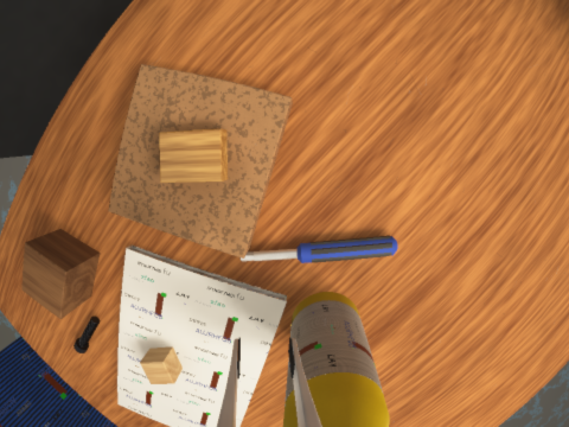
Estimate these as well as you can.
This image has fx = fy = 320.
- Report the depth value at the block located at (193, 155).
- 18 centimetres
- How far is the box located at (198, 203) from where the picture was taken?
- 20 centimetres
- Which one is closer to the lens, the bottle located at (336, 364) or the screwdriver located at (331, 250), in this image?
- The bottle
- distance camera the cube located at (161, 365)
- 22 centimetres
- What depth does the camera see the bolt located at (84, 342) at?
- 25 centimetres
